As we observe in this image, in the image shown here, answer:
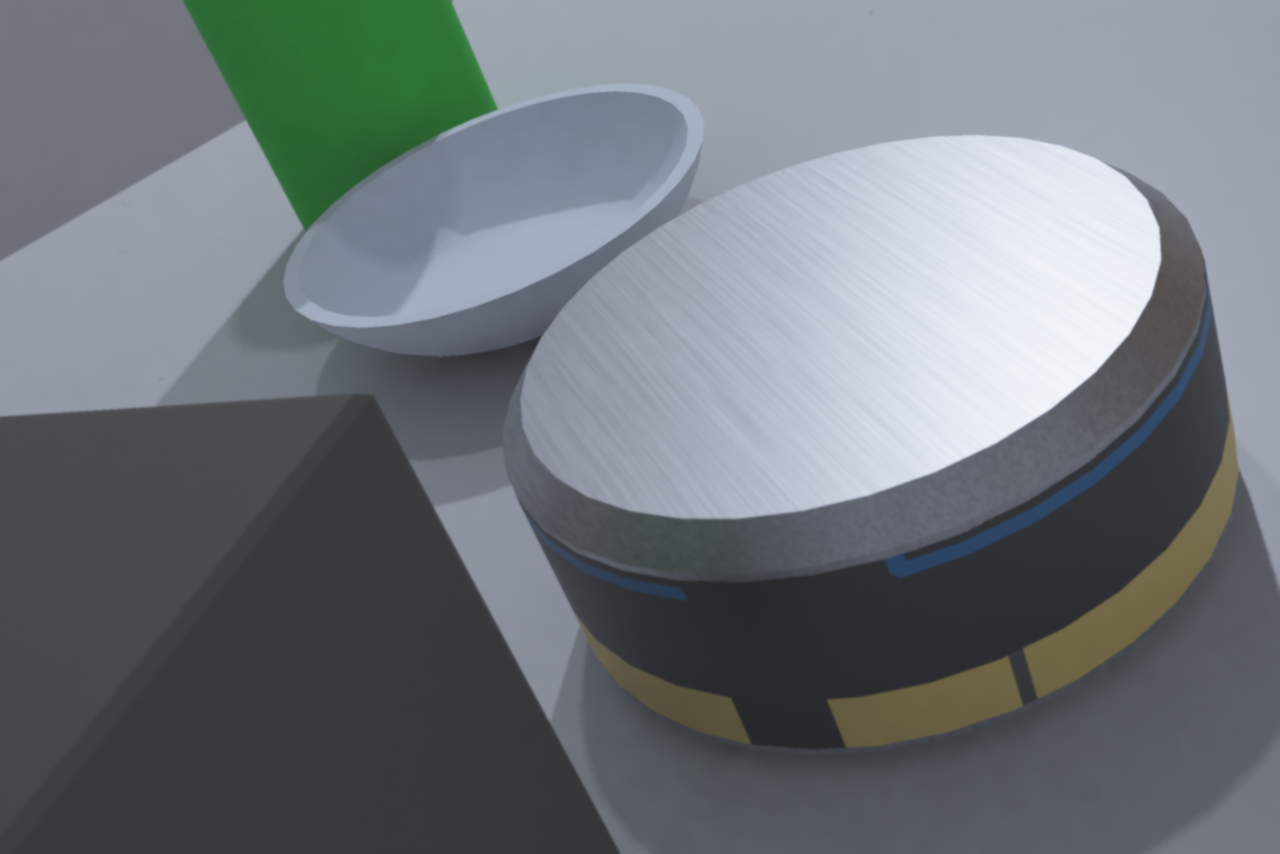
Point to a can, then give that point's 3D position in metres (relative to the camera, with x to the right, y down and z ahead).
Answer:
(882, 443), at (0.025, 0.002, 0.160)

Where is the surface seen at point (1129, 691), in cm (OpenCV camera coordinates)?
(5.3, 2.8, 16.9)

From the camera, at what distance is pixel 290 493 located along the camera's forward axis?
0.105 m

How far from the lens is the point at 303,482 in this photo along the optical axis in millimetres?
106

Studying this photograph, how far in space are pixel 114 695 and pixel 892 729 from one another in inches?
3.76

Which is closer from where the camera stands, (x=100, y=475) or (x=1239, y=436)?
(x=100, y=475)

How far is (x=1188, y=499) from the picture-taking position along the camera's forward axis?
167 mm

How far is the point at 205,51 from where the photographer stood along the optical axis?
286.5 cm

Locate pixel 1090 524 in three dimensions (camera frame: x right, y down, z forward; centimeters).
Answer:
(4.5, 1.0, 15.7)

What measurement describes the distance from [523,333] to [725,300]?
7.6 centimetres

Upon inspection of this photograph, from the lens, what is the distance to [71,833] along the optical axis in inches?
3.46

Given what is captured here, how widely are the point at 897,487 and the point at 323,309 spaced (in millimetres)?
143

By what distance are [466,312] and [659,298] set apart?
0.060 metres

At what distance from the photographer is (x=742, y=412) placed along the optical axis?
0.567ft

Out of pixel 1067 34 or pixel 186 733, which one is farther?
pixel 1067 34

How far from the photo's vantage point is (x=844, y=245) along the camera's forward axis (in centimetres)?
19.5

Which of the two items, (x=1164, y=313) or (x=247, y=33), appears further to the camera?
(x=247, y=33)

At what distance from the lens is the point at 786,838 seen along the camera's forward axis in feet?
0.554
